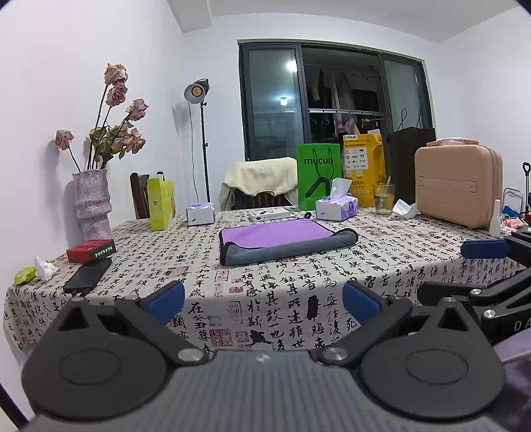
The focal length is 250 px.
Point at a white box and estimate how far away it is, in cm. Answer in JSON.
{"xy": [201, 213], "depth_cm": 84.5}
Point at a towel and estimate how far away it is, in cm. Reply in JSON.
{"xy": [273, 176], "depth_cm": 181.4}
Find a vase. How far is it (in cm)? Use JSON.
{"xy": [93, 206], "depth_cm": 63.9}
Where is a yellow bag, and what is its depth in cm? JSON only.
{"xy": [364, 164], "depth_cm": 95.4}
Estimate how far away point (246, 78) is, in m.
2.25
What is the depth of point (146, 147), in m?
1.34
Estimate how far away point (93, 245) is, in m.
0.53
